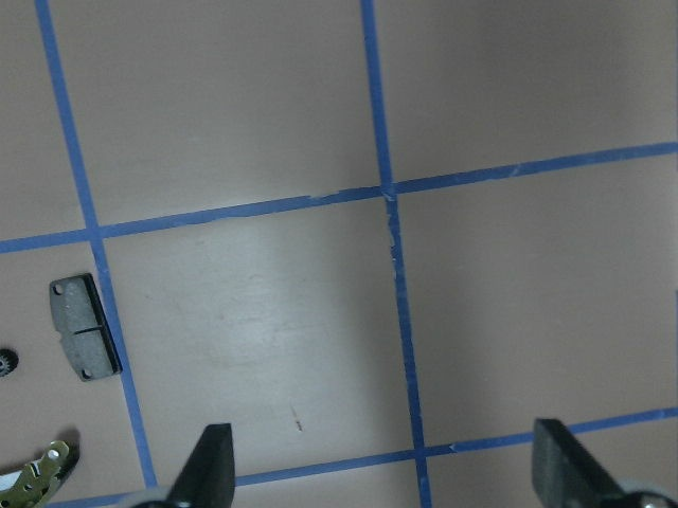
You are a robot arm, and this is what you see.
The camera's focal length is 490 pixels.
Q1. State the distance between the gripper fingertips and the small black bearing gear.
A1. 381 mm

